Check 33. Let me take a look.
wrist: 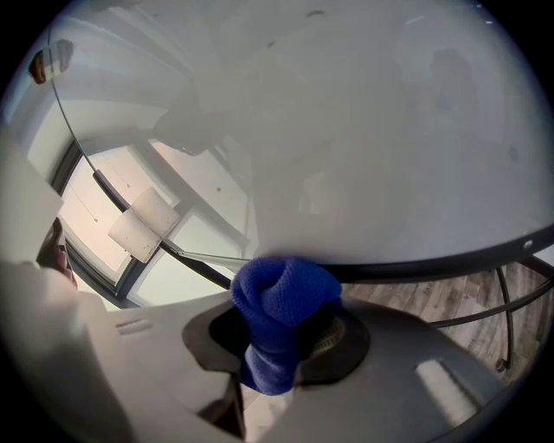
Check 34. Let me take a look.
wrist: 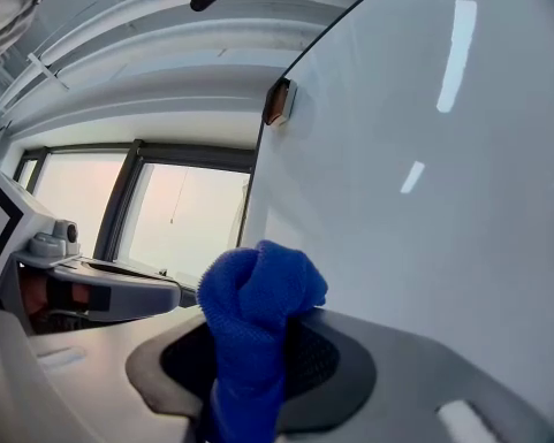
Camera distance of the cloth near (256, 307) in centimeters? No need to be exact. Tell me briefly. Approximately 7 cm.
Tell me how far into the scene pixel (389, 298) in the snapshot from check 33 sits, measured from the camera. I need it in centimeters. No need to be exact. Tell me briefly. Approximately 57 cm.
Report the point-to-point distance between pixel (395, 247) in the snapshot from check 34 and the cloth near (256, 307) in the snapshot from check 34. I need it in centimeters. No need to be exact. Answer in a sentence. My estimate is 13 cm.
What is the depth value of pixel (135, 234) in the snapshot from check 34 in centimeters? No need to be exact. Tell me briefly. Approximately 85 cm.
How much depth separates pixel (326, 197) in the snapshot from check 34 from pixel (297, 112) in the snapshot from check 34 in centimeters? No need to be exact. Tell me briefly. 11 cm behind.
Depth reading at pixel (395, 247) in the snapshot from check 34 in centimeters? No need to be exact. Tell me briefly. Estimated at 14 cm.
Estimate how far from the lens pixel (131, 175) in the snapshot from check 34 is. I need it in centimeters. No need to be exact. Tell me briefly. About 91 cm from the camera.
